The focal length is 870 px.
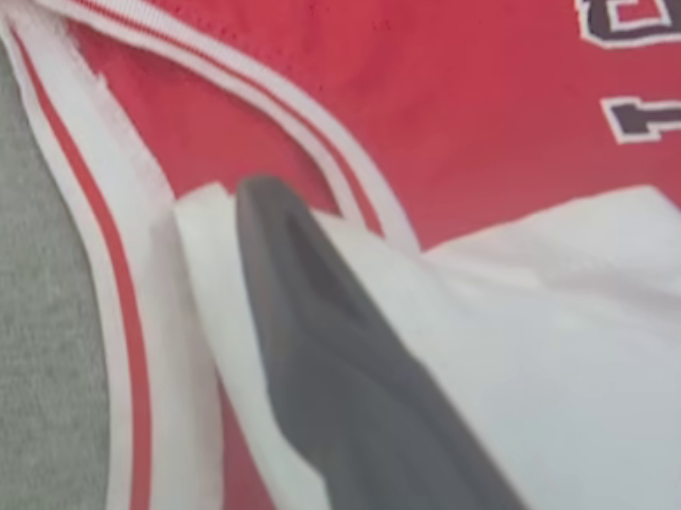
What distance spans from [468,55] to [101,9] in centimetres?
9.7

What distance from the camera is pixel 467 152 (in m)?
0.219

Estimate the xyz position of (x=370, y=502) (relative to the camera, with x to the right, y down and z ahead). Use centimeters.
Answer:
(0.2, 2.0, 7.6)

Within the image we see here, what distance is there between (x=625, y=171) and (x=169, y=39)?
115 mm

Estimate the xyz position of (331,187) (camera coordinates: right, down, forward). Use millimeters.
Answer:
(-2, -15, 197)

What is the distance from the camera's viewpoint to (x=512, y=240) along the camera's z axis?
19.5 cm

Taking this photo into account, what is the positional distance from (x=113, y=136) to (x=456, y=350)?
0.280 feet

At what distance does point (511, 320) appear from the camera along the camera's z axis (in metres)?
0.181

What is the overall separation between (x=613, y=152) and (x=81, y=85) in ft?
0.429

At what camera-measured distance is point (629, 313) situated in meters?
0.193

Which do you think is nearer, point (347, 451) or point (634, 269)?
point (347, 451)

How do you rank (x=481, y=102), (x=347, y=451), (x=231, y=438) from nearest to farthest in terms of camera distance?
(x=347, y=451), (x=231, y=438), (x=481, y=102)

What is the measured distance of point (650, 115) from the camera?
243 millimetres

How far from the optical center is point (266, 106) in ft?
0.656

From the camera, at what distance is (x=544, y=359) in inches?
7.11

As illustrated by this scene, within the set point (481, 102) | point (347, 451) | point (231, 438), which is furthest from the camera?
point (481, 102)

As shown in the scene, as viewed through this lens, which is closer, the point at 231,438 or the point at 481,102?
the point at 231,438

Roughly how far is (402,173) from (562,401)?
60 millimetres

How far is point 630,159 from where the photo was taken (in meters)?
0.233

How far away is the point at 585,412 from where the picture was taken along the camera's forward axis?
0.181 metres

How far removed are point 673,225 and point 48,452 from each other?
13.6 centimetres

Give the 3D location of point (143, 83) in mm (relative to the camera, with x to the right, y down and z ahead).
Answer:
(-45, -41, 199)

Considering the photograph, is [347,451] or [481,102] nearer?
[347,451]
